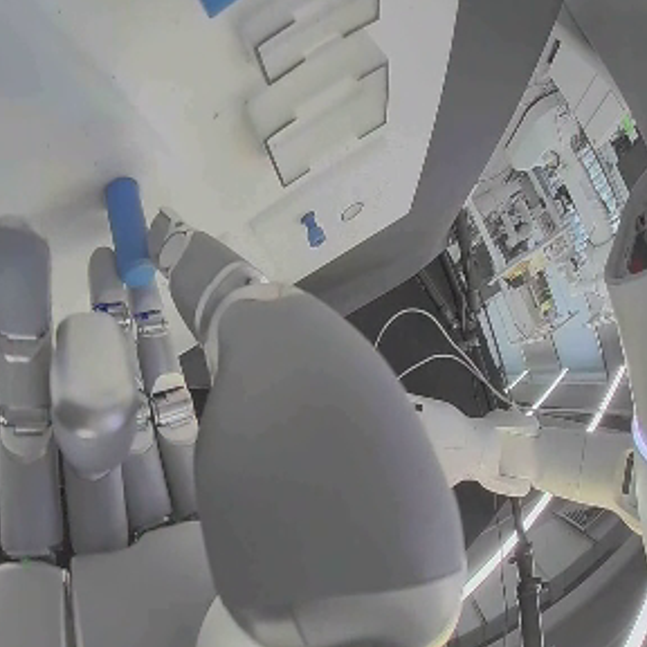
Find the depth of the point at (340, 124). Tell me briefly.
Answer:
Close to 14.6cm.
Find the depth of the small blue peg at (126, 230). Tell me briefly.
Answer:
Close to 10.3cm.
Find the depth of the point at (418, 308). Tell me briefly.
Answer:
Close to 80.1cm.
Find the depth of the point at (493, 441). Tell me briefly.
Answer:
Close to 46.0cm.
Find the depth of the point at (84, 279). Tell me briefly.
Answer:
Close to 15.4cm.
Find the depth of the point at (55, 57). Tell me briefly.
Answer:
Close to 5.8cm.
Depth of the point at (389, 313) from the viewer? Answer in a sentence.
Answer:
I'd estimate 80.1cm.
